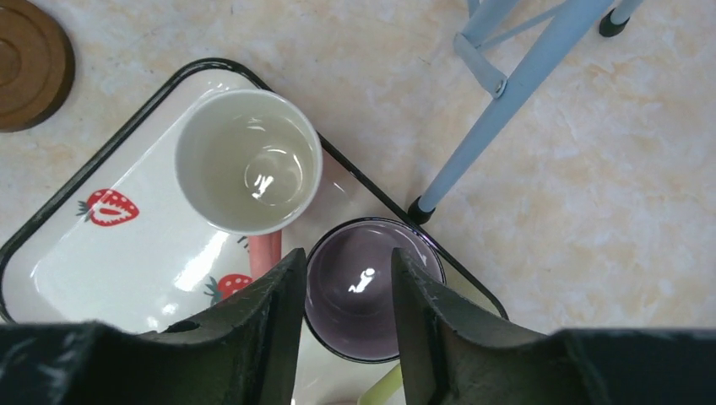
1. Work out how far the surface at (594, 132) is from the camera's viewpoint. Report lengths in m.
0.328 m
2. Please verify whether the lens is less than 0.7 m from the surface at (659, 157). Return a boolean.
true
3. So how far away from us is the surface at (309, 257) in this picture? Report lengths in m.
0.217 m
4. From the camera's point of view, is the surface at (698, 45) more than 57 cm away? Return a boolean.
false
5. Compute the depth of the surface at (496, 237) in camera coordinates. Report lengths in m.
0.319 m
